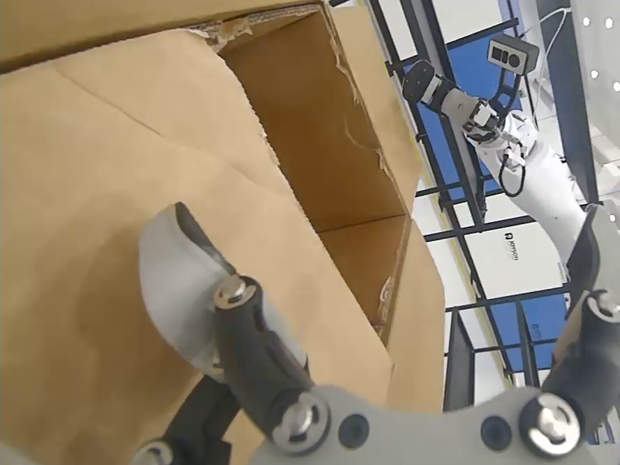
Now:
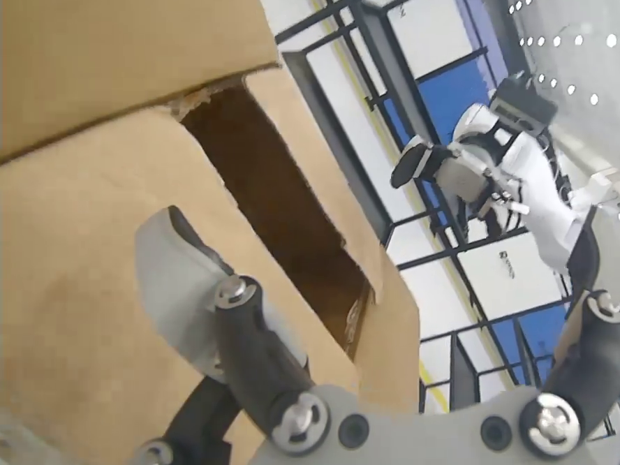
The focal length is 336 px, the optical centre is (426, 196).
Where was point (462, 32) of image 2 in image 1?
[494, 0]
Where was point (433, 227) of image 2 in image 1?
[442, 202]
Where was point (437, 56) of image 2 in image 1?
[467, 23]
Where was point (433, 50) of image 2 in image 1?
[464, 16]
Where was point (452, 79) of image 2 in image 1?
[480, 49]
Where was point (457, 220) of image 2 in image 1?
[476, 198]
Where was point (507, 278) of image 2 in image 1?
[510, 260]
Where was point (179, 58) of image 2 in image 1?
out of view
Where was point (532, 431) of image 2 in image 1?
on the gripper
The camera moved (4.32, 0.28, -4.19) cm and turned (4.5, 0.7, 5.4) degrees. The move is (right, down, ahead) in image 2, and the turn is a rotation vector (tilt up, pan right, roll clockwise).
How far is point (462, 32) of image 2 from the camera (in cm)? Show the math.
In image 1: (494, 0)
Lens distortion: small
Without the rotation = (494, 0) rotated by (-4.5, -0.7, -5.4) degrees = (470, 29)
Disparity in x = 470 − 462 = 8 px, too small to triangulate
Depth by eye ≈ 276.7 cm
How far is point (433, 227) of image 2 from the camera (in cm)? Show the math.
In image 1: (442, 202)
Lens distortion: small
Without the rotation = (442, 202) rotated by (-4.5, -0.7, -5.4) degrees = (440, 227)
Disparity in x = 440 − 433 = 7 px, too small to triangulate
Depth by eye ≈ 353.5 cm
